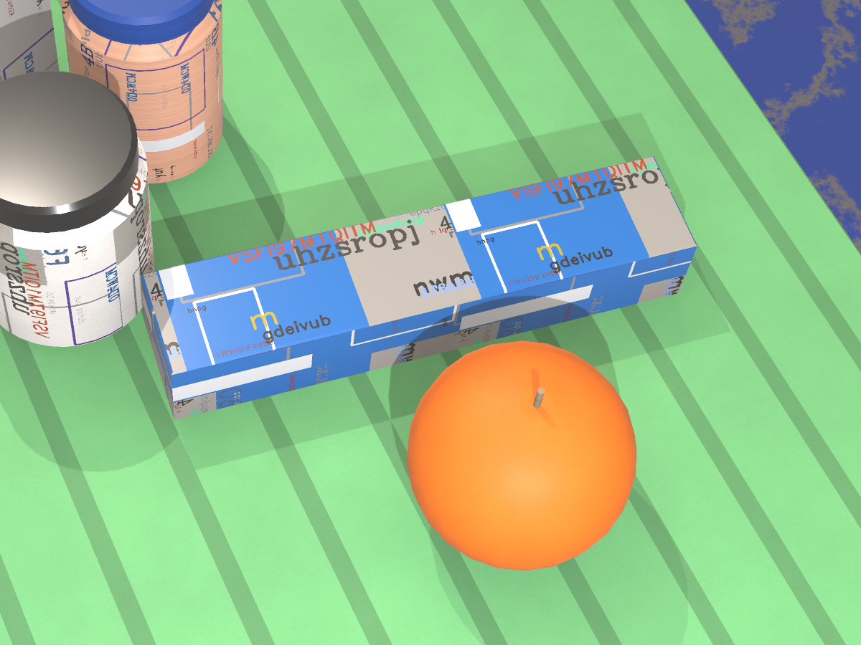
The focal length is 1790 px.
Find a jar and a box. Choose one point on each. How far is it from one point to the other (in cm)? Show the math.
Jar: pixel (70, 210), depth ≈ 61.6 cm
Box: pixel (413, 285), depth ≈ 67.9 cm
Offset in the image plane ≈ 12.0 cm
Depth offset = 67.9 − 61.6 = 6.3 cm
Straight-line distance = √(offset in the image plane² + depth offset²) = √(12.0² + 6.3²) = 13.6 cm
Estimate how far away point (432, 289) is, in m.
0.679
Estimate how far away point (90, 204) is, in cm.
61.8
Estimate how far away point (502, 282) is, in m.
0.684
